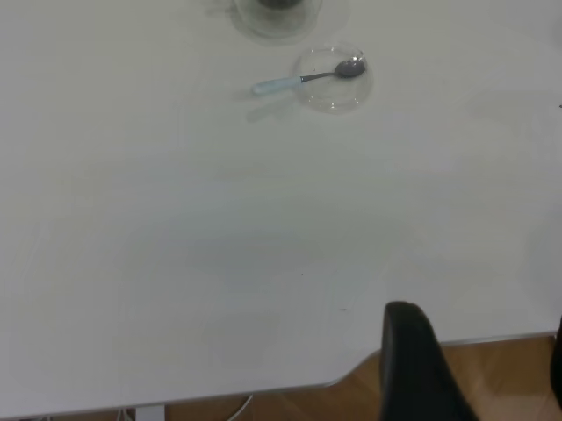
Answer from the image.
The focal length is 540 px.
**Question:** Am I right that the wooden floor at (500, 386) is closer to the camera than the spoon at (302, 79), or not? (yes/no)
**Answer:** No.

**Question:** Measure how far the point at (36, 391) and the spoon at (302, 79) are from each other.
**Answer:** 389 mm.

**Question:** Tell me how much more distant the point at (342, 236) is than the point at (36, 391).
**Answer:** 70 mm.

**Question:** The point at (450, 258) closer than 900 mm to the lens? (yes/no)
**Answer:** Yes.

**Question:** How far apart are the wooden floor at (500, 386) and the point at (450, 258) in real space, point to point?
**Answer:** 962 mm.

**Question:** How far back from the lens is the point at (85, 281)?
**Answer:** 476 mm.

